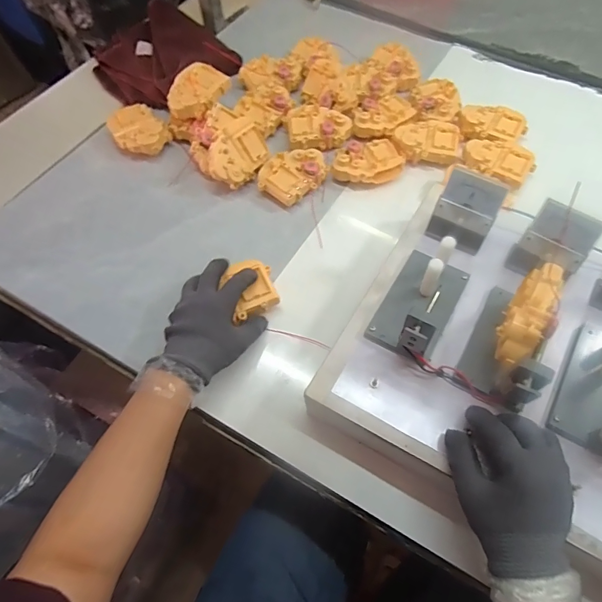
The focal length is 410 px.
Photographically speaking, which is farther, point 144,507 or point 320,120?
point 320,120

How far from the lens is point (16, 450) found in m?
0.394

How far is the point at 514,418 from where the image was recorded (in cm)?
33.1

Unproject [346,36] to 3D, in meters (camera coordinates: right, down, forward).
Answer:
(0.100, -0.532, 0.861)

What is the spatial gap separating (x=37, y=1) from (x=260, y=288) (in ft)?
6.137

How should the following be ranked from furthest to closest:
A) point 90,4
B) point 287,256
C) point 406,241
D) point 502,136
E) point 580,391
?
1. point 90,4
2. point 502,136
3. point 287,256
4. point 406,241
5. point 580,391

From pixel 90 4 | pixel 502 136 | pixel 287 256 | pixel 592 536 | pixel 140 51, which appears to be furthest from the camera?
pixel 90 4

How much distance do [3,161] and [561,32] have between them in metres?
1.034

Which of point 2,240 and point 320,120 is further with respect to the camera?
point 320,120

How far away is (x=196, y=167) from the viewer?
0.642 m

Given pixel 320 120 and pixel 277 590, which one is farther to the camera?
pixel 320 120

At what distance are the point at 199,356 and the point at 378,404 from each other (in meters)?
0.185

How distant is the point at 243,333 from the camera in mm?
464

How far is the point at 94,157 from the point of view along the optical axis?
673 millimetres

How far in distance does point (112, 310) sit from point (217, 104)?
336 millimetres

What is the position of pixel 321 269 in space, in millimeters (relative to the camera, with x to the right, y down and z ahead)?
(31, -39, 543)

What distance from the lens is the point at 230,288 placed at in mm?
481

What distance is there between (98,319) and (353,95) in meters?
0.502

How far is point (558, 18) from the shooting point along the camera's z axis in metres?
0.785

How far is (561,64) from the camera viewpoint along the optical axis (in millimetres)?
742

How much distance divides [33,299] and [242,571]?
423mm

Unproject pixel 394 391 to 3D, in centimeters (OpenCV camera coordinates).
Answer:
(9.4, 9.0, 38.7)

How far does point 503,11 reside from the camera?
2.641 ft
